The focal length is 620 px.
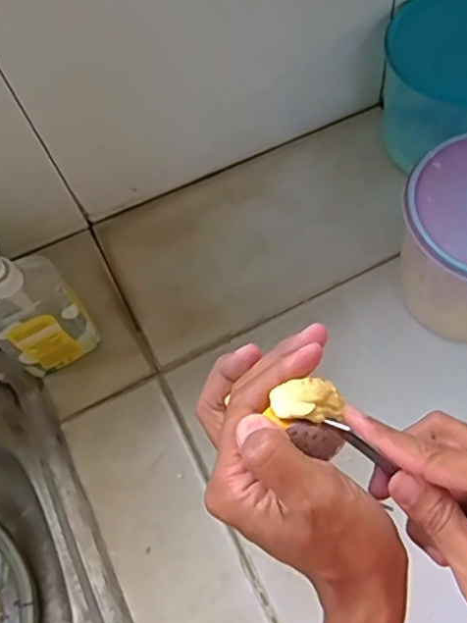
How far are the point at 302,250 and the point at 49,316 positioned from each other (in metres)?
0.289

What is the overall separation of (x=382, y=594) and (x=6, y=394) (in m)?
0.511

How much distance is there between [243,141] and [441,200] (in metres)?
0.295

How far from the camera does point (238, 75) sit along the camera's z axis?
0.714 m

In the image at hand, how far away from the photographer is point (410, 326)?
25.73 inches

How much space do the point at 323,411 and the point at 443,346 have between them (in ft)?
1.304

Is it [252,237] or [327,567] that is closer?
[327,567]

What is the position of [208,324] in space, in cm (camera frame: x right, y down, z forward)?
(-2.5, 1.3, 69.3)

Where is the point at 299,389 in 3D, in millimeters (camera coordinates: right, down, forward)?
(31, 36, 283)

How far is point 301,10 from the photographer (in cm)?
67.0

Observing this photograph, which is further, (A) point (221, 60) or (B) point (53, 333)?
(A) point (221, 60)

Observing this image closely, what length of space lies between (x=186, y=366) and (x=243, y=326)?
0.075 m

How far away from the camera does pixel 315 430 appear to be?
0.283 metres

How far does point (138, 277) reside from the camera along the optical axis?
0.721m

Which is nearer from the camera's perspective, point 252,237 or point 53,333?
point 53,333

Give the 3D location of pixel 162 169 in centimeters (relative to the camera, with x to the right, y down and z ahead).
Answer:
(-8.1, -16.9, 74.8)

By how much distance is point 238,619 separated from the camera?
54.9cm

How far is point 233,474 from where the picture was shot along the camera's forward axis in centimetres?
28.2

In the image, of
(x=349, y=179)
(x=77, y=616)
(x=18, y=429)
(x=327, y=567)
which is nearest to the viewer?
(x=327, y=567)

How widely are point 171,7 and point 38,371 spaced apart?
1.331 feet

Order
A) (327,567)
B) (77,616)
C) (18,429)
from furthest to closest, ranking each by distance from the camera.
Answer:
(18,429) → (77,616) → (327,567)

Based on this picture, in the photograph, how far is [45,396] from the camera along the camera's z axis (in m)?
0.672

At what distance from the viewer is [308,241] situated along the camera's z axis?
28.58 inches
